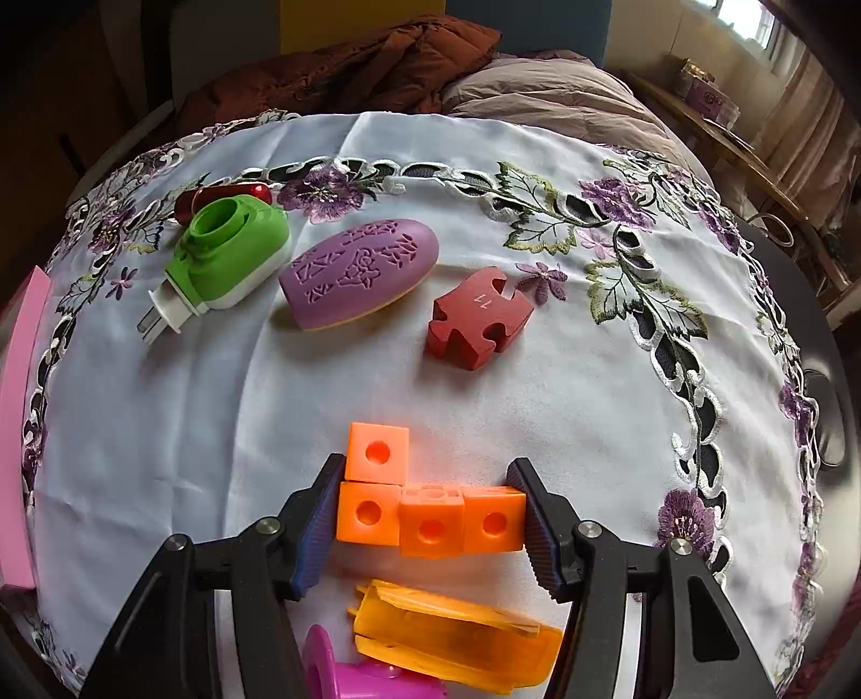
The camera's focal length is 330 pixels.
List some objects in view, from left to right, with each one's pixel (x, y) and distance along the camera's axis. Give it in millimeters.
dark red glossy object: [189, 202]; 147 mm
green plug-in device: [231, 245]; 120 mm
magenta plastic object: [353, 273]; 127 mm
orange plastic part: [471, 644]; 91 mm
red puzzle piece block: [473, 321]; 132 mm

